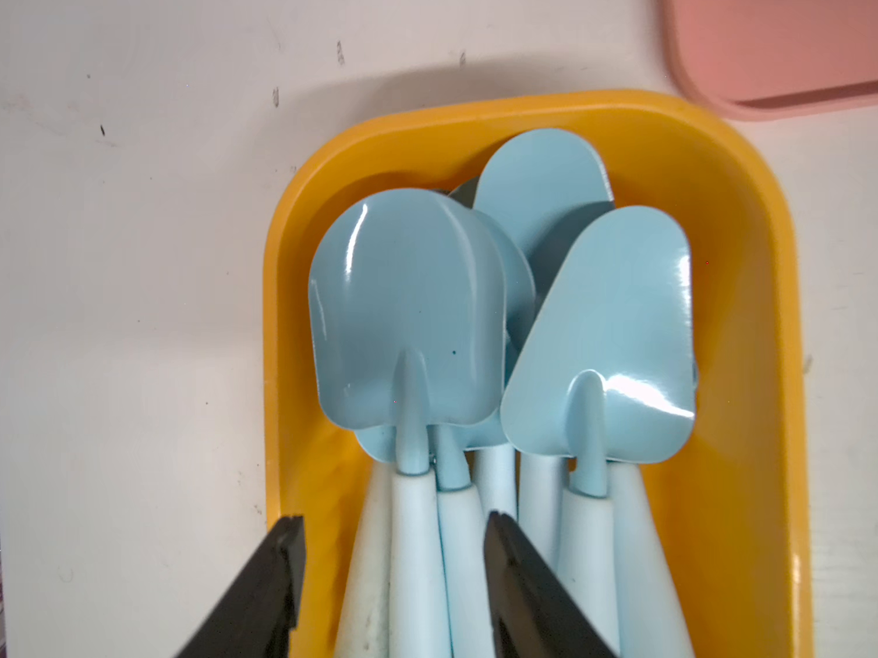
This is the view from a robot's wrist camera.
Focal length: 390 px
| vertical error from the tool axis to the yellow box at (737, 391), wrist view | 9 mm up |
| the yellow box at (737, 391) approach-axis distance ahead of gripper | 39 mm |
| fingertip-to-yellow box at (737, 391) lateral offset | 111 mm to the right |
